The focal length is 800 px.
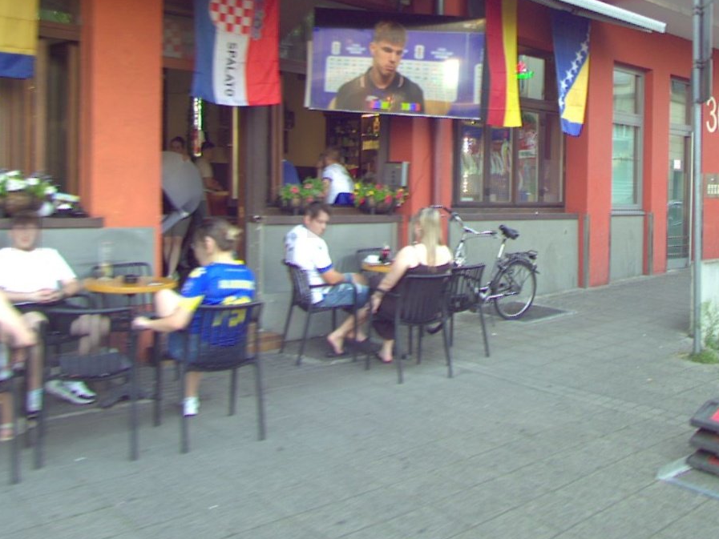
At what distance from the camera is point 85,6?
20.4 feet

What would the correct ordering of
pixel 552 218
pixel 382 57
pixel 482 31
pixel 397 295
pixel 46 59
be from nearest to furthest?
pixel 397 295 → pixel 46 59 → pixel 382 57 → pixel 482 31 → pixel 552 218

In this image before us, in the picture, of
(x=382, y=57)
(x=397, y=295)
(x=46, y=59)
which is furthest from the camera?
(x=382, y=57)

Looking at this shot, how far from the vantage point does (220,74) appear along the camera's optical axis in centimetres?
666

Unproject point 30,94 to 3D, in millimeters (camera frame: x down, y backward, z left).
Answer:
(-1292, -6186, 2502)

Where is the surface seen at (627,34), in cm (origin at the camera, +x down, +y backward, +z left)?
(-316, -1072, -375)

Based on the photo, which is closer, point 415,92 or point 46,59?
point 46,59

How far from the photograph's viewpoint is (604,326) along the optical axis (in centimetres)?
798

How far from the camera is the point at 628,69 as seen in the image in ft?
37.7

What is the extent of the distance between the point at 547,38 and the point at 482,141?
1.53m

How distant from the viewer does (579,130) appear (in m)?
9.62

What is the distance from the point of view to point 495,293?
8.29m

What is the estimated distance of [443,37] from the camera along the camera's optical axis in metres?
7.57

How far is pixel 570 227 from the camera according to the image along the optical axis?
10.4 metres

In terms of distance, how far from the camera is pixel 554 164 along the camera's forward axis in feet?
35.6

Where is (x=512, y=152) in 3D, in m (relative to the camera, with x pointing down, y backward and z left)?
(-1.42, -9.86, -1.94)

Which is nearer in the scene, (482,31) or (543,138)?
(482,31)

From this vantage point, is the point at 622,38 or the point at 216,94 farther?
the point at 622,38

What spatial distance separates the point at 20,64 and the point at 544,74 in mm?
7350

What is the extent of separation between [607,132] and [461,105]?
3815mm

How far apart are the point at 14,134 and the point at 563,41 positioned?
20.6ft

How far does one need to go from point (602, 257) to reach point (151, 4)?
6.83m

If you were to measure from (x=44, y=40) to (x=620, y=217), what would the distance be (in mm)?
7921
